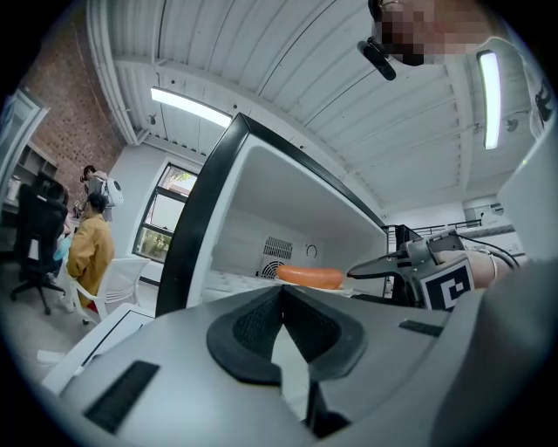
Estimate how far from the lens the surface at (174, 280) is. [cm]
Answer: 7.2cm
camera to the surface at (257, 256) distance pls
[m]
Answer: 0.324m
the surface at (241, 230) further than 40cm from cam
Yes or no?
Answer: no
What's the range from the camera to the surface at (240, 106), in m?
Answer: 1.445m
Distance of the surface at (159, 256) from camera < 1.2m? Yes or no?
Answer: no
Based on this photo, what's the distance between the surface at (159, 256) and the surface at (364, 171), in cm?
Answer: 458.0cm
